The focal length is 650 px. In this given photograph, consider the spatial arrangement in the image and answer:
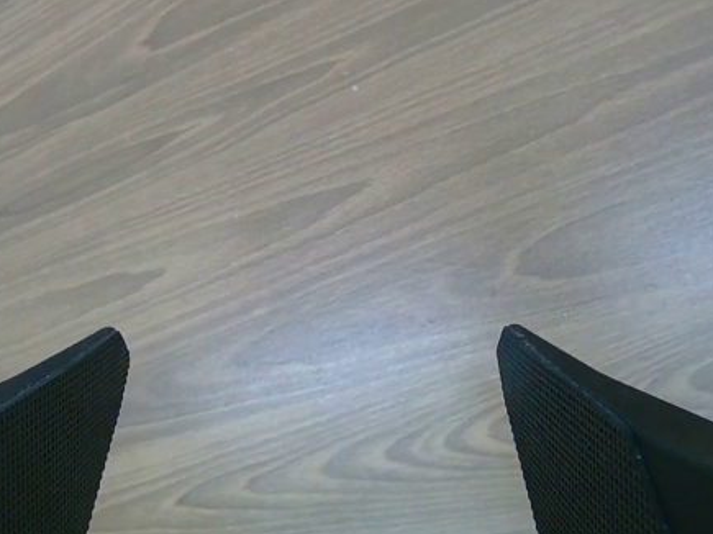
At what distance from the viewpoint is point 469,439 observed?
298mm

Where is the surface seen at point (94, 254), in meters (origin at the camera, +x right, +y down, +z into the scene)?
(-0.165, -0.008, 0.397)

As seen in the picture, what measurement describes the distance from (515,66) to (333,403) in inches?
7.46

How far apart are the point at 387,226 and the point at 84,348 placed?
0.213m

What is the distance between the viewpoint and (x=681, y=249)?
277 mm

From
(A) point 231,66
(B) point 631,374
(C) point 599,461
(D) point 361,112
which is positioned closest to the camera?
(C) point 599,461

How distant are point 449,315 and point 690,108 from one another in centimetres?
14.0

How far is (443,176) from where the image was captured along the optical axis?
1.051 feet

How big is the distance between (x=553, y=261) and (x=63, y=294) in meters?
0.297

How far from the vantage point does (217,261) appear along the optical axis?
1.190ft

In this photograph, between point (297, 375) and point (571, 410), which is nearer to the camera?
point (571, 410)

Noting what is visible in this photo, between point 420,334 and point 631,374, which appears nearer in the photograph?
point 631,374

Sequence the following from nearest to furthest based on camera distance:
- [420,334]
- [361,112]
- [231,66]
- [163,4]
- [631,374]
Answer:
[631,374] < [420,334] < [361,112] < [231,66] < [163,4]

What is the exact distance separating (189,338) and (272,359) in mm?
55

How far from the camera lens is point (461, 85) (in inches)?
12.73

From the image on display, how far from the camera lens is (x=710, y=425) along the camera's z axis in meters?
0.091

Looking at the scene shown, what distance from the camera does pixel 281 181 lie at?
354 millimetres

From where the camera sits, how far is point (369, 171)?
336 millimetres

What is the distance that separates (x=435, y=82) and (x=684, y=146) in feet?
0.394

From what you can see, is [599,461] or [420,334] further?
[420,334]

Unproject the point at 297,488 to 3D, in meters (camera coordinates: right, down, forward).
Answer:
(-0.030, 0.113, 0.326)

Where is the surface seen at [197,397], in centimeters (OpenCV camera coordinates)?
(-8.8, 7.2, 35.5)

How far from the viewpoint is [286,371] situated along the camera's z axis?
0.338m
